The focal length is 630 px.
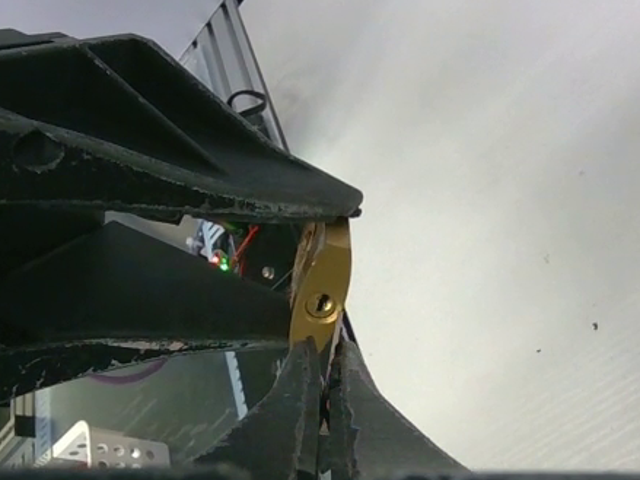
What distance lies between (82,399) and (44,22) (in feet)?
1.41

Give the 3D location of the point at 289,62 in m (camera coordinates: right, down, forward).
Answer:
(-0.029, -0.171, 0.622)

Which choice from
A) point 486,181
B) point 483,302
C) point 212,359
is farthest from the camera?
point 212,359

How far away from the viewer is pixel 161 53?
0.17m

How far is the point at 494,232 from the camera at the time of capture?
0.39 metres

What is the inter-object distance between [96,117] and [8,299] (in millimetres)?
53

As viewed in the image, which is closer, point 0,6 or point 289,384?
point 289,384

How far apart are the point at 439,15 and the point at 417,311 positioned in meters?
0.23

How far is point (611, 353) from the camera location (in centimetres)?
31.4

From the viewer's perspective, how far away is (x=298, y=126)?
0.58 metres

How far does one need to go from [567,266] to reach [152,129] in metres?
0.26

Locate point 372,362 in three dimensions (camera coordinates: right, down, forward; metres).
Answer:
(0.036, 0.084, 0.428)

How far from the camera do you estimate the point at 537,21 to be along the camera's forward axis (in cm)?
41.8

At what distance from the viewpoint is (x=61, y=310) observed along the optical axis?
0.17m

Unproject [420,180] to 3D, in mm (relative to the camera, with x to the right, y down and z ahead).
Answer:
(72, -42, 450)

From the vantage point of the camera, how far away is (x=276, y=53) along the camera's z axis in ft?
2.12

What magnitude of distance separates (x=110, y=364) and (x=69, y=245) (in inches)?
1.70

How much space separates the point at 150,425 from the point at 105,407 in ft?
0.34

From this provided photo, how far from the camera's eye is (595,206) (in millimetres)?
347

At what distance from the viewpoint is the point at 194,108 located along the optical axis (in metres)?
0.17

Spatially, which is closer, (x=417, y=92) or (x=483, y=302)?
(x=483, y=302)

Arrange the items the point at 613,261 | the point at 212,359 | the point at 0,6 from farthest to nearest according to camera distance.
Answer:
the point at 0,6, the point at 212,359, the point at 613,261

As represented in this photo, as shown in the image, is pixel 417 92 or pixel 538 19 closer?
pixel 538 19
